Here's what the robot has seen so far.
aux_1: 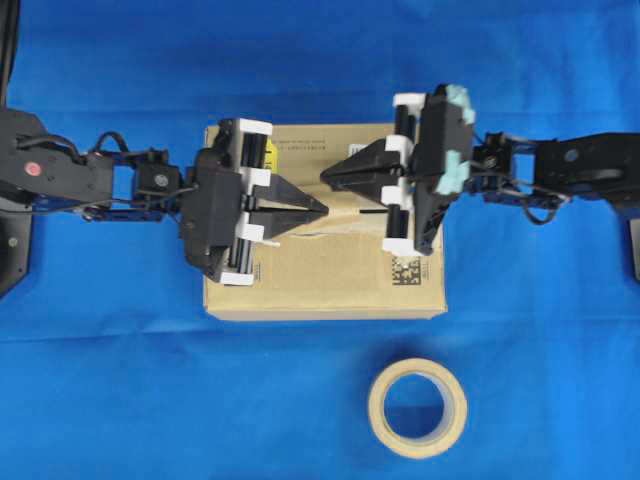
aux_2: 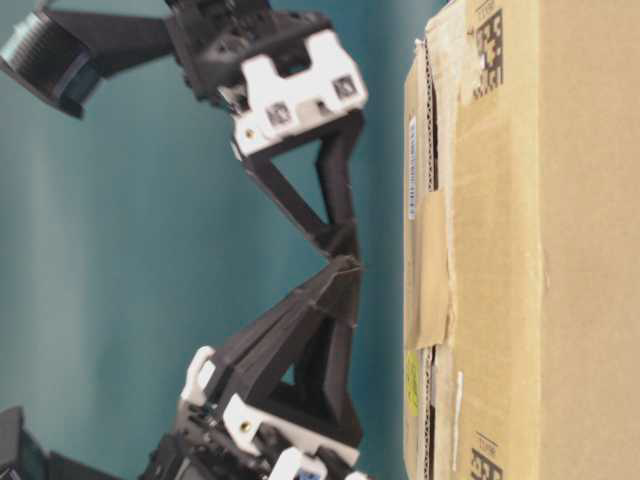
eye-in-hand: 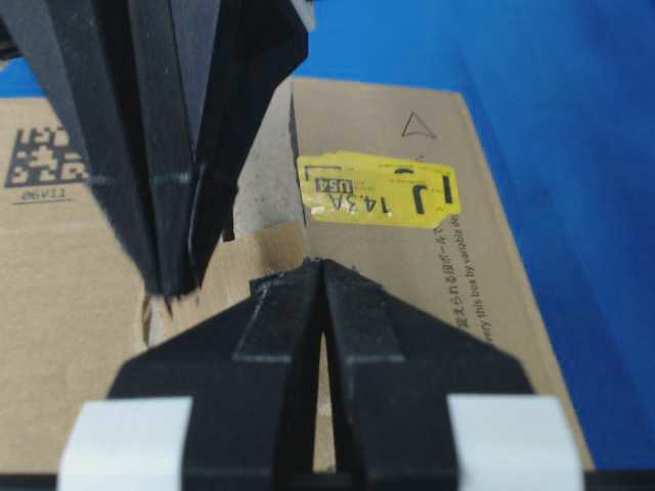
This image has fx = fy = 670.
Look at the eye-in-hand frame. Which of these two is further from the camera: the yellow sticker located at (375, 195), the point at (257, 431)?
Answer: The yellow sticker located at (375, 195)
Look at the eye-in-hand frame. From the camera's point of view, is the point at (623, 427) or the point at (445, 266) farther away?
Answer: The point at (623, 427)
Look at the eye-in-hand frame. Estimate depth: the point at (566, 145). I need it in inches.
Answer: 16.6 inches
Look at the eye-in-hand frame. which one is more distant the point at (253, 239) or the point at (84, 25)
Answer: The point at (253, 239)
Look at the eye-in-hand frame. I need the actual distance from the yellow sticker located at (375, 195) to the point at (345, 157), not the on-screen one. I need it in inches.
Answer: 0.8 inches
